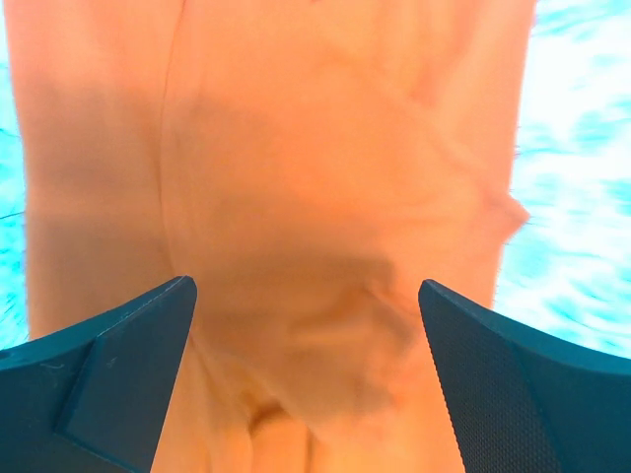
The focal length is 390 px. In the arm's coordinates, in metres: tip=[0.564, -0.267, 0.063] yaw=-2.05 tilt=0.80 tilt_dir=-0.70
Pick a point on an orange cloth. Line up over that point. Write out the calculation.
Orange cloth: pixel (306, 157)
Spot straight below the gripper: (287, 270)
Gap right in the picture ≈ 0.009 m
Gap up in the picture ≈ 0.053 m
Picture right, in the arm's axes = (cos(yaw), sin(yaw)) = (cos(-2.05), sin(-2.05)) = (-0.461, -0.887)
Picture up, in the arm's axes = (-sin(yaw), cos(yaw)) = (0.887, -0.461)
Move = gap right × picture right + gap up × picture up = 0.009 × (-0.461, -0.887) + 0.053 × (0.887, -0.461) = (0.043, -0.032) m
Goal = tip + move = (0.564, -0.267) + (0.043, -0.032) = (0.607, -0.299) m
Length of the move = √(0.043² + (-0.032)²) = 0.054 m
Already lined up (within 0.02 m)? 0.054 ≥ 0.02, so no
